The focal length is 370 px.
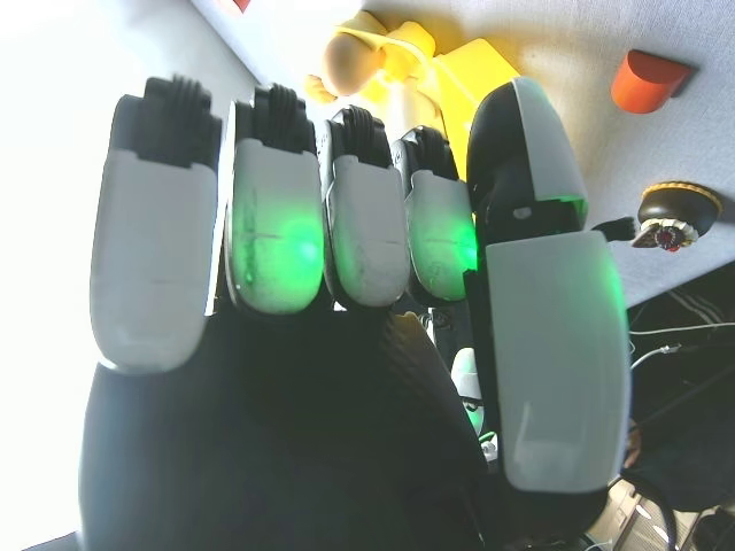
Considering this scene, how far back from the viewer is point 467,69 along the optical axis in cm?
24.1

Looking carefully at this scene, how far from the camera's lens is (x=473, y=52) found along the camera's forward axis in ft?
0.804

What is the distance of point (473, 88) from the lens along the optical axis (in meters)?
0.236

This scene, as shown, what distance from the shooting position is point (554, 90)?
0.251 metres

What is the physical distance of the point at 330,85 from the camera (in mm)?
281

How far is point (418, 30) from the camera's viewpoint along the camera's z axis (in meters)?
0.264
